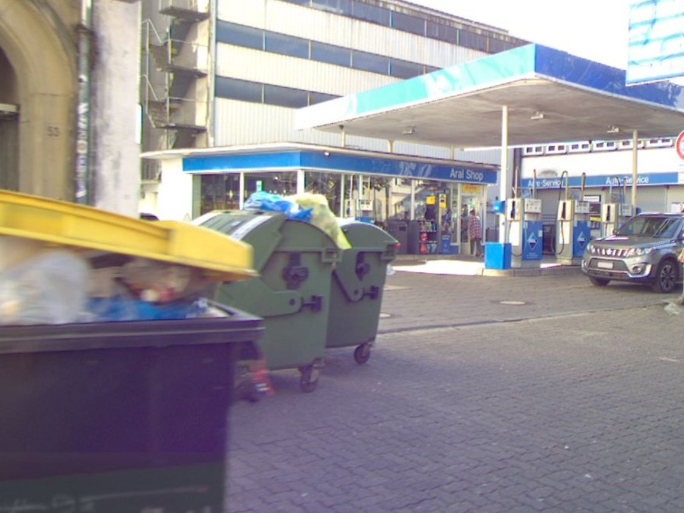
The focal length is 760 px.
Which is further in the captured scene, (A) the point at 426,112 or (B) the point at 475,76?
(A) the point at 426,112

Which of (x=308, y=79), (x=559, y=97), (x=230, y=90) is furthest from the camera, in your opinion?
(x=308, y=79)

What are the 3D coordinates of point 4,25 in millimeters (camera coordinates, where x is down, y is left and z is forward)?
(-1814, 2742, 6368)

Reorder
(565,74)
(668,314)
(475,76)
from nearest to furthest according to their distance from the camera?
(668,314) < (565,74) < (475,76)

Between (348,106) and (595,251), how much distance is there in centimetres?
852

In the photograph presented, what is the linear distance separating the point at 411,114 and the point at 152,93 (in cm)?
1612

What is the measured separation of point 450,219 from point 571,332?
656 inches

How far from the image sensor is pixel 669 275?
1485cm

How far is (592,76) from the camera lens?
15621mm

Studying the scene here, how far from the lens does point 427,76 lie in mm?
17650

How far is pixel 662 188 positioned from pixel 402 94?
20.8 m

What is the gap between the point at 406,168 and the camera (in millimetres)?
25475

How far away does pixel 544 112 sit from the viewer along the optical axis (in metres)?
18.7

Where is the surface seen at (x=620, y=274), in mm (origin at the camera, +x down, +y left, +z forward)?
(338, -5623, 15066)

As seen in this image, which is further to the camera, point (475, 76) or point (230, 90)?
point (230, 90)

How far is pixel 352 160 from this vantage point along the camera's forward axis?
2408 centimetres

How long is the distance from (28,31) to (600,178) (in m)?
33.7

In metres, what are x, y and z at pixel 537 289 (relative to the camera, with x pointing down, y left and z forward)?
(0.62, -3.78, 14.54)

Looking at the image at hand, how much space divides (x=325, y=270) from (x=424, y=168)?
20.0 metres

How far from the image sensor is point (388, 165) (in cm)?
2498

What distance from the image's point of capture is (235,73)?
29.9m

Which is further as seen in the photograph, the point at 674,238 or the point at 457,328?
the point at 674,238

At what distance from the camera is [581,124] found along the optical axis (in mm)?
22236
